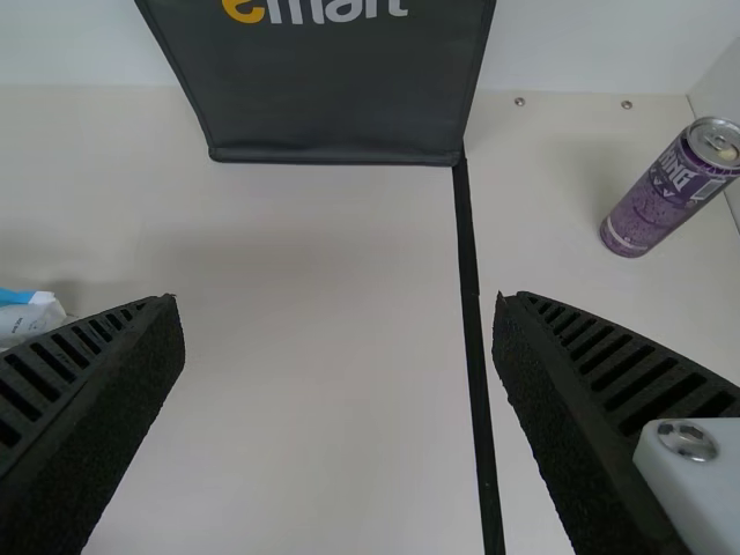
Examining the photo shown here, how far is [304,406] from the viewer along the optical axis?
1.384ft

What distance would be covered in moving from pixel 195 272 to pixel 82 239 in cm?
13.6

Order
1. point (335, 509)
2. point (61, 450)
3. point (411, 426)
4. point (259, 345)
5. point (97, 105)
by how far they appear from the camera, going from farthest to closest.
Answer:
point (97, 105) → point (259, 345) → point (411, 426) → point (335, 509) → point (61, 450)

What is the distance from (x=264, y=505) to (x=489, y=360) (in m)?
0.243

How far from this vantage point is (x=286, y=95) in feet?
1.499

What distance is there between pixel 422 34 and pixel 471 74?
6.6 cm

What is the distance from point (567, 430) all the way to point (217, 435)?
15.51 inches

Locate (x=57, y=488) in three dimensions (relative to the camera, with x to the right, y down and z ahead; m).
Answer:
(-0.046, 0.031, 0.066)

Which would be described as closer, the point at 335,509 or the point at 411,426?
the point at 335,509

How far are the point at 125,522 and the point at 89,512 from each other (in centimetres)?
38.3

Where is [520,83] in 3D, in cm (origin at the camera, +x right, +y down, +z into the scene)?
(19.5, -25.2, 58.8)

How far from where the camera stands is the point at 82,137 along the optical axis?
1.815ft

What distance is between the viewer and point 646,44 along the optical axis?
53.5cm

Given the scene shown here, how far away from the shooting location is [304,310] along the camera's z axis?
0.462 metres

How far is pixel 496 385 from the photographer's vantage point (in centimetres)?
43.2

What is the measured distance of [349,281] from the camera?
47.6 centimetres

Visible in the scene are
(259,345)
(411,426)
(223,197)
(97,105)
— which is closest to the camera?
(411,426)

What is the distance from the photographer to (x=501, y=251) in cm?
49.4

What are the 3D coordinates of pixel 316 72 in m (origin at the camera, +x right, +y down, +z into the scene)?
(-0.052, -0.196, 0.432)

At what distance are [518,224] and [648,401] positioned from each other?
459 millimetres

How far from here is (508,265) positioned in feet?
1.597

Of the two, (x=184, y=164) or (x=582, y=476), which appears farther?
(x=184, y=164)

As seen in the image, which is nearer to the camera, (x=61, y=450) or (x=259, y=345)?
(x=61, y=450)
